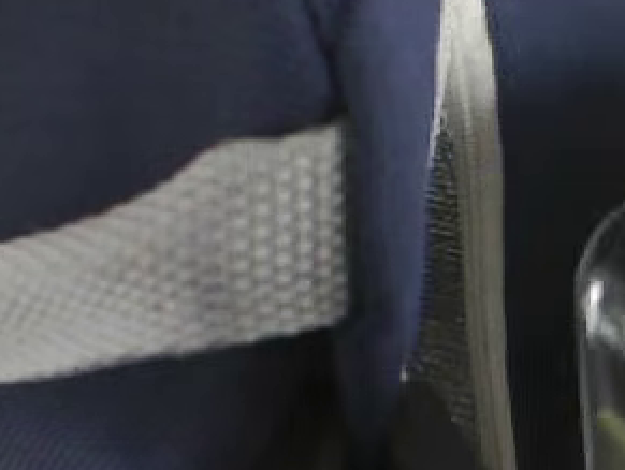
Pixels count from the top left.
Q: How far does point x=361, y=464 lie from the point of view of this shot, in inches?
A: The z-distance from the camera to point x=361, y=464 is 4.3 inches.
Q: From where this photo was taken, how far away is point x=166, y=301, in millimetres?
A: From the lens, point x=166, y=301 is about 109 millimetres away.
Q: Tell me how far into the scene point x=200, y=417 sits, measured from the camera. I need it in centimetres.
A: The range from the camera to point x=200, y=417 is 11.5 centimetres.
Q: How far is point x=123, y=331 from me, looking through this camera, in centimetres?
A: Relative to the camera, point x=123, y=331 sits at a depth of 11.1 centimetres.
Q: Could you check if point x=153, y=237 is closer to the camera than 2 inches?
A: No
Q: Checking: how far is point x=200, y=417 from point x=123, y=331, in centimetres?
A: The 3D distance between point x=200, y=417 and point x=123, y=331 comes to 1.3 centimetres.
